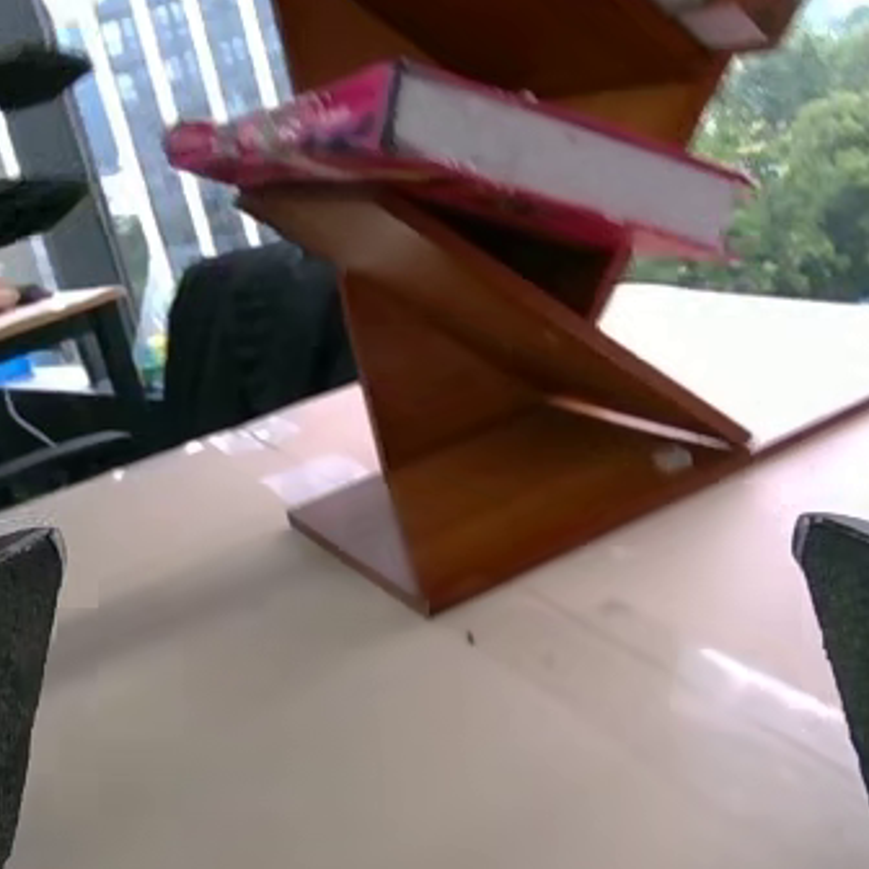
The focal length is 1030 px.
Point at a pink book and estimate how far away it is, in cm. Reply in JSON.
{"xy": [549, 171], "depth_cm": 36.1}
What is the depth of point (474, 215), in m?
0.429
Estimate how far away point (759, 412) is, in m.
0.555
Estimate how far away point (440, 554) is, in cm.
48.4
